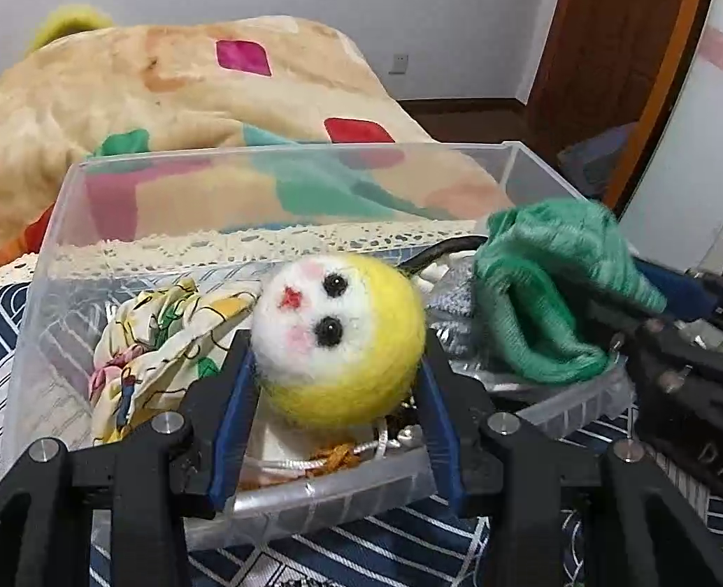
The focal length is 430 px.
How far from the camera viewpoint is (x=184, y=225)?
22.0cm

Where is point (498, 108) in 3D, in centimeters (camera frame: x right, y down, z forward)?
(76.9, -98.8, 211.5)

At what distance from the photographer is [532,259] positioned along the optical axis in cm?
14.2

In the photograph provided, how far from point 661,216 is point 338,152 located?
50.67 inches

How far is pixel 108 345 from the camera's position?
0.150 meters

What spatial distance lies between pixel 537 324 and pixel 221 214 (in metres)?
0.170

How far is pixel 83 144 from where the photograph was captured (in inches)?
16.59

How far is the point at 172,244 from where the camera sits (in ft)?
0.763

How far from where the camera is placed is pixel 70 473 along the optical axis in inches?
2.54

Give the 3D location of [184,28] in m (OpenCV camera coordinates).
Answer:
(-0.287, -0.425, 0.559)

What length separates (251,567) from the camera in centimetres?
13.2

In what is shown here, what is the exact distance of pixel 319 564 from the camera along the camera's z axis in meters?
0.137

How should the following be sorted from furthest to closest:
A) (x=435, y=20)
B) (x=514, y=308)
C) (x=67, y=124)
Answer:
(x=435, y=20) → (x=67, y=124) → (x=514, y=308)

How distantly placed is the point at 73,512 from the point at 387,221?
0.240m

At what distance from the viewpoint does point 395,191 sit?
0.246 m

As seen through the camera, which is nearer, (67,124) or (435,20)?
(67,124)

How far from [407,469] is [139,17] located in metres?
1.446

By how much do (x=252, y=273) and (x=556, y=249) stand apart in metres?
0.160

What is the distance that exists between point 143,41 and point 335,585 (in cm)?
69.5

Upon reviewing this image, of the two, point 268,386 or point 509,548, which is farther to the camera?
point 268,386

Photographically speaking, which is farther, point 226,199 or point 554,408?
point 226,199

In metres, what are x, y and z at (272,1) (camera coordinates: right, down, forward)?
(-0.294, -0.974, 1.182)

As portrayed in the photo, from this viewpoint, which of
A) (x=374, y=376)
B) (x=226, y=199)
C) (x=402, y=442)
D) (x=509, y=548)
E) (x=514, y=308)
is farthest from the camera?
(x=226, y=199)
